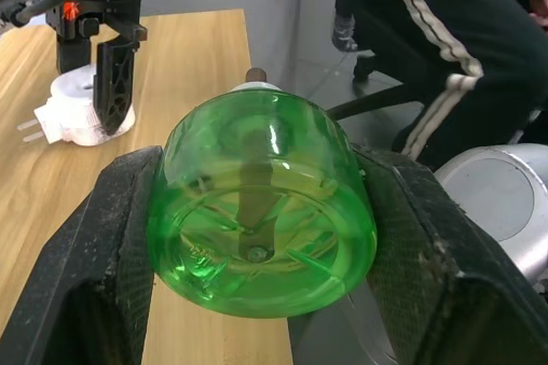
Wider than 71 millimetres? I mean the translucent green liquid bottle near 260,233. Format: JSON
Answer:
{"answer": false}
Depth of the translucent green liquid bottle near 260,233 from the viewer? Report lengths in mm. A rough figure will do. Format: JSON
Answer:
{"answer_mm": 79}
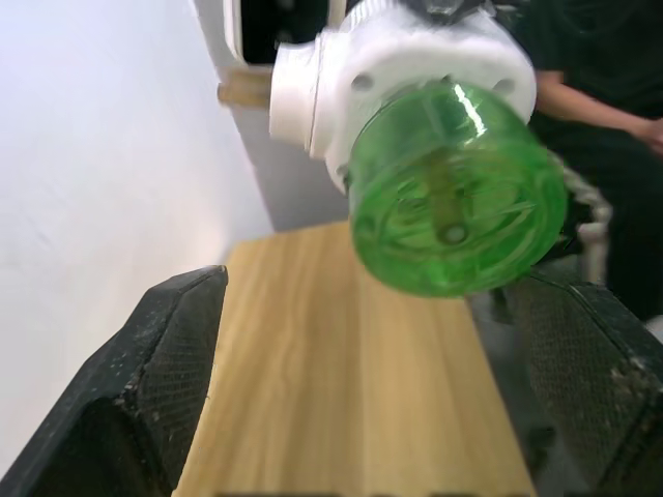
Depth of the translucent green liquid bottle from the viewer? Report lengths in mm. A rough figure will do. Format: JSON
Answer:
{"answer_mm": 81}
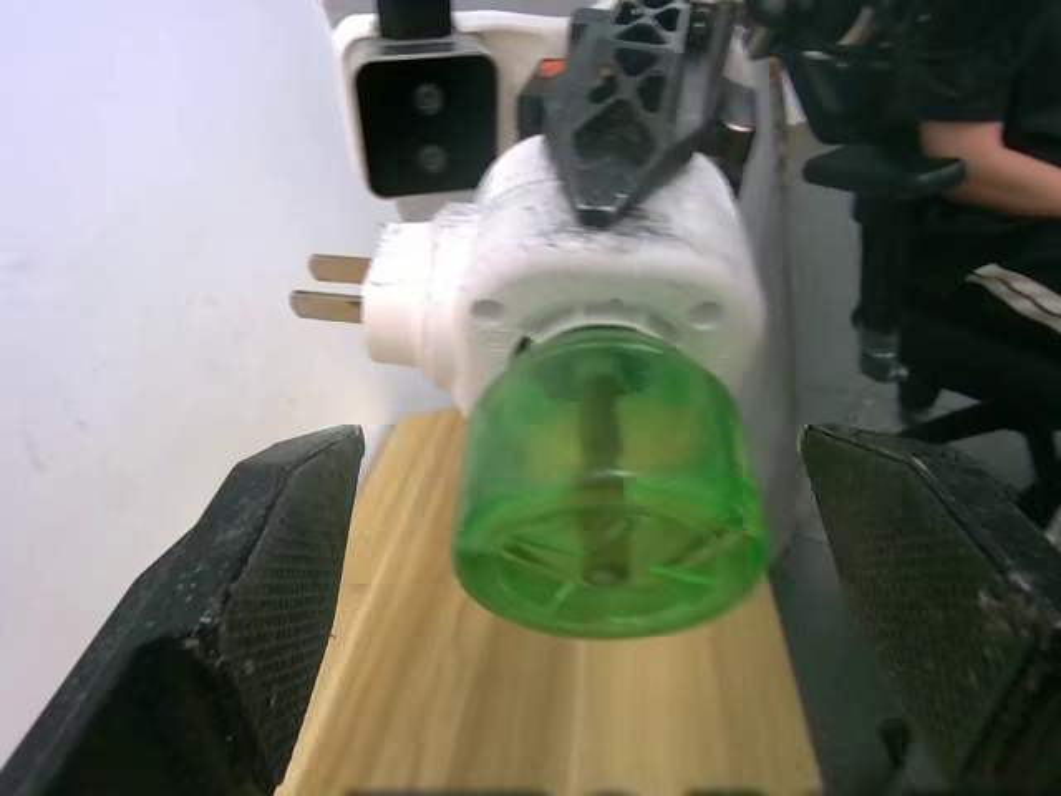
Depth of the translucent green liquid bottle from the viewer? Report lengths in mm. A rough figure will do. Format: JSON
Answer:
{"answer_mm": 87}
